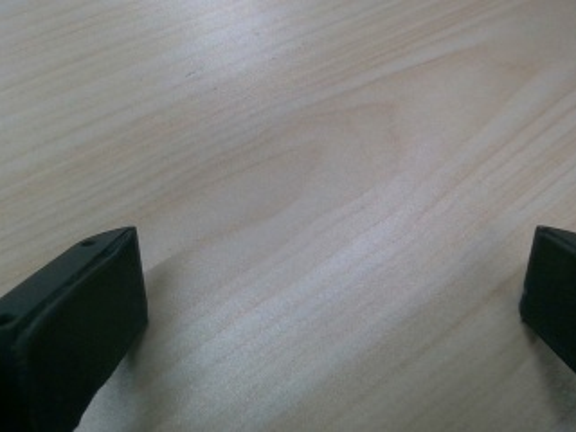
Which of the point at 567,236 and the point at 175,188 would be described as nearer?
the point at 567,236

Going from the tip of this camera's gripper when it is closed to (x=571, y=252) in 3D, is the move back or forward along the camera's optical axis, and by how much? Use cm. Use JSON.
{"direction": "back", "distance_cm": 3.1}

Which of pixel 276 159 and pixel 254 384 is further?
pixel 276 159

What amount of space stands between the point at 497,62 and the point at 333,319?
13.8cm

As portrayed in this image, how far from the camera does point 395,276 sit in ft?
0.431

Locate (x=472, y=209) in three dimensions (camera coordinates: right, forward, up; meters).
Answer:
(0.067, 0.141, 0.002)

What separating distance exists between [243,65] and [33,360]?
0.143m

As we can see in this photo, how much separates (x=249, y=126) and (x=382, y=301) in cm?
8.4

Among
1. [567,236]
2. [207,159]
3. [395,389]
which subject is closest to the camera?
[567,236]

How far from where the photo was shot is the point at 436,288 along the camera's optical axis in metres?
0.129

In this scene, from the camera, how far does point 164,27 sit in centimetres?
18.2

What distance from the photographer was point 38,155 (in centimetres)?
15.1

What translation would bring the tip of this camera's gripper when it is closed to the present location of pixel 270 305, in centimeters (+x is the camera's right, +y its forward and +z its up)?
(-1.7, 1.4, -2.1)

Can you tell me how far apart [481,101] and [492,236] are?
62 millimetres

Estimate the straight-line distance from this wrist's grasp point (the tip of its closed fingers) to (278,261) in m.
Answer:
0.026

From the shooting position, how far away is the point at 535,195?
0.473 feet

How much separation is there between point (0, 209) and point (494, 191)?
0.594 feet

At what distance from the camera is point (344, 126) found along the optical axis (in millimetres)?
157

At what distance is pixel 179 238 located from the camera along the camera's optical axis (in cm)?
13.7

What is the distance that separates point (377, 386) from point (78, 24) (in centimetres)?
20.0

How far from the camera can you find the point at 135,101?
16.3 cm

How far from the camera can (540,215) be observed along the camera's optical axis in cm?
14.1

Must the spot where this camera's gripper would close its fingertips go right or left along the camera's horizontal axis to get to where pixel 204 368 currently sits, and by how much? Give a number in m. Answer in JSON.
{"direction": "left", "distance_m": 0.037}

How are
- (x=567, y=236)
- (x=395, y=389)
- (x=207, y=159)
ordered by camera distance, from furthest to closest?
(x=207, y=159) → (x=395, y=389) → (x=567, y=236)

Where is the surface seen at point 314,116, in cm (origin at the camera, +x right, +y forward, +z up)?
(1.1, 16.0, 4.1)

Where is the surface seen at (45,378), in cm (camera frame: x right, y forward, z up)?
(-4.0, 6.4, -2.7)

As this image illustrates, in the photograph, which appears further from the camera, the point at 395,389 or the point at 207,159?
the point at 207,159
